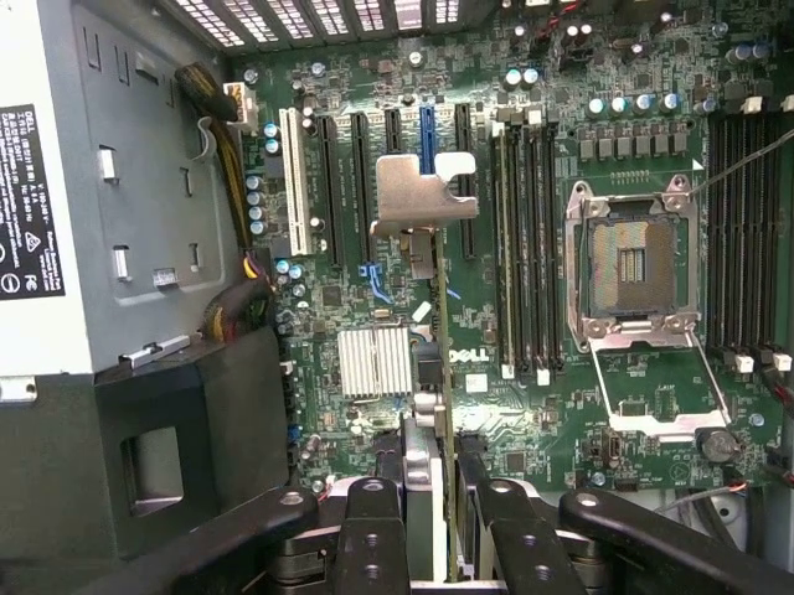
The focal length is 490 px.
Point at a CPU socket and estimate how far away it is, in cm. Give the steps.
Pixel: (633, 265)
Opposite edges: (622, 194), (658, 437)
Apparent size = sqrt((658 - 622)^2 + (437 - 194)^2) = 246 px
Real size: about 13.6 cm
Distance = focal length * real size / apparent size = 490 * 13.6 / 246 = 27.1 cm
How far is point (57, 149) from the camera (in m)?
0.164
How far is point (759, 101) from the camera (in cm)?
25.5
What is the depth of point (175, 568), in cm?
7.9
